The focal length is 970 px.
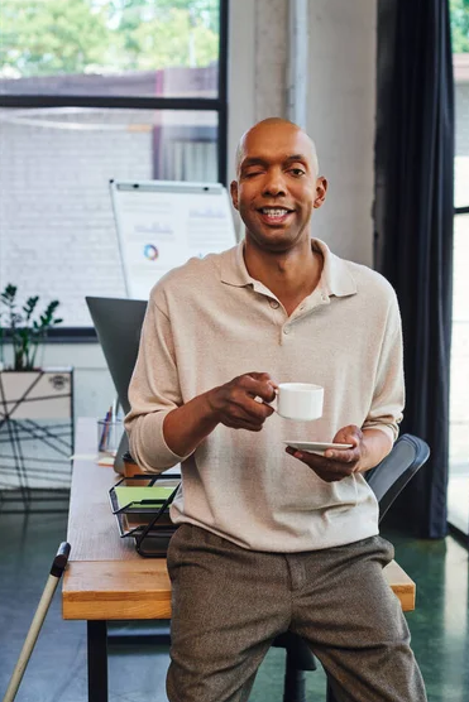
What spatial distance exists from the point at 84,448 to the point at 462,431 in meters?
2.50

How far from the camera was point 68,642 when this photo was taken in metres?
3.02

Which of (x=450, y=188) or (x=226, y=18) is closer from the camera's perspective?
(x=450, y=188)

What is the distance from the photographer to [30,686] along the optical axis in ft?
8.82

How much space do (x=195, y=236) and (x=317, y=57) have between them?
1.36 meters

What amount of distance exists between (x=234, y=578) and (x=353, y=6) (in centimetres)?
415

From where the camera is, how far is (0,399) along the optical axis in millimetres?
4624

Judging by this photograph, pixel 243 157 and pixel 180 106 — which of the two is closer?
pixel 243 157

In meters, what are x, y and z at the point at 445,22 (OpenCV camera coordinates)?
(0.92, -1.43, 4.19)

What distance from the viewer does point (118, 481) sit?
223 cm

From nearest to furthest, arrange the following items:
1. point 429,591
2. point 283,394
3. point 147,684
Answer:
point 283,394
point 147,684
point 429,591

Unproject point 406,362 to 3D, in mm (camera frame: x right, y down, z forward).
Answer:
(788, 55, 4425)

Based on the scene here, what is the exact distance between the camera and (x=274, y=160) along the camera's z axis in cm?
166

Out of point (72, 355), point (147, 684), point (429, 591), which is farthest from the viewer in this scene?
point (72, 355)

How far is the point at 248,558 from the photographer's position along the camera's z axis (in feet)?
5.01

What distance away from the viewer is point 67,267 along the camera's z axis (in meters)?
5.29

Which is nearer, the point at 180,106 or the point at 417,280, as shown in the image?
the point at 417,280

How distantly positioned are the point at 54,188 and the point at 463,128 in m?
2.18

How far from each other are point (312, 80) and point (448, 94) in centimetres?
99

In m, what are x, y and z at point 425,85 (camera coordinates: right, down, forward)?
(0.83, -1.16, 4.22)

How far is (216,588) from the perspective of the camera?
1496mm

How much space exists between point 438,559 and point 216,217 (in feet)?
5.86

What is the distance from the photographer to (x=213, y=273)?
5.55 ft
